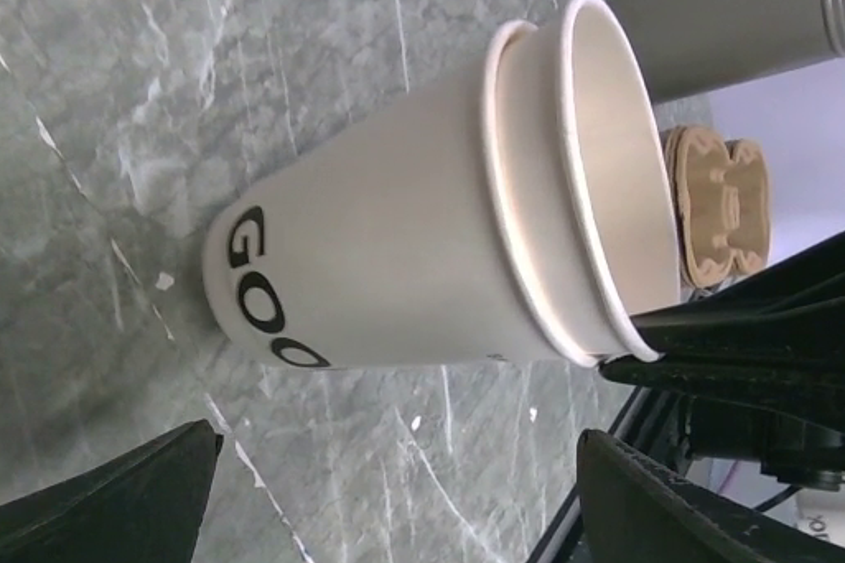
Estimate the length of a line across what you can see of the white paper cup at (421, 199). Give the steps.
Real size ~ 14.1 cm
Endpoints: (213, 224), (665, 172)
Size in the image = sqrt((665 - 213)**2 + (224 - 172)**2) = 455 px
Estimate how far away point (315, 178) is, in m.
0.174
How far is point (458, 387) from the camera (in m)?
0.346
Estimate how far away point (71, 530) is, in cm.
9.0
